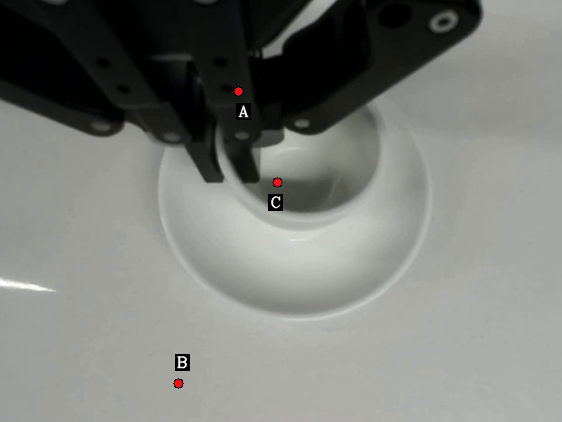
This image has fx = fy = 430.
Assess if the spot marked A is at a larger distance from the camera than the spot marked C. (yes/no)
No

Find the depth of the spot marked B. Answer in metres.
0.177 m

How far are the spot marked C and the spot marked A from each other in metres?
0.103 m

